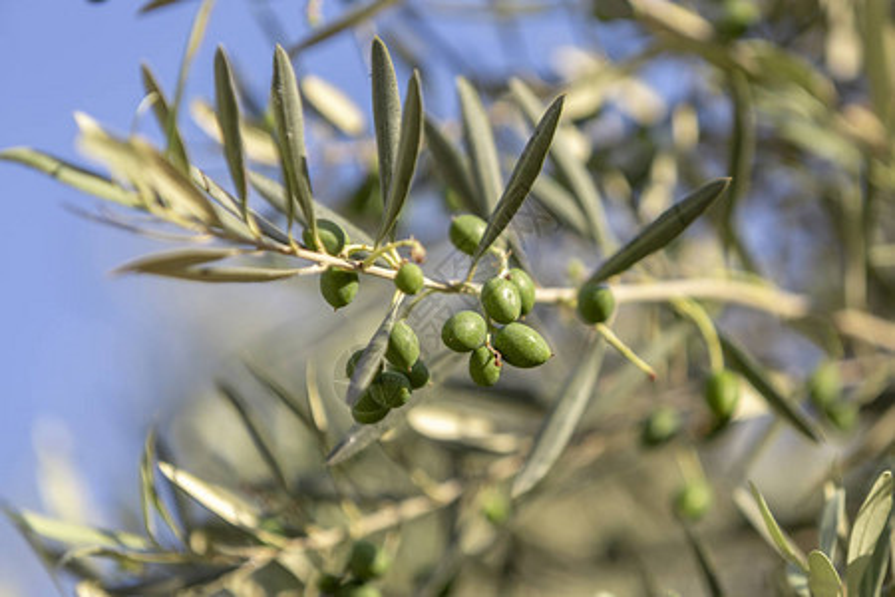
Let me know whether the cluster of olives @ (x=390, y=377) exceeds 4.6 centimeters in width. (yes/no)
no
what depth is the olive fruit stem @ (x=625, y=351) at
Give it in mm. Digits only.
468
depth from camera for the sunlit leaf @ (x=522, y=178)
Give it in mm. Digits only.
412
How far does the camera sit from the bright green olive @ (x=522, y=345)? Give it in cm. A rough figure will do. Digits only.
40
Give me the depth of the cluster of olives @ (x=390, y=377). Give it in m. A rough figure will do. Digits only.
0.40
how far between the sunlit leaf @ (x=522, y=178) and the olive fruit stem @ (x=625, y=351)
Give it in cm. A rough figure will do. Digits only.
8
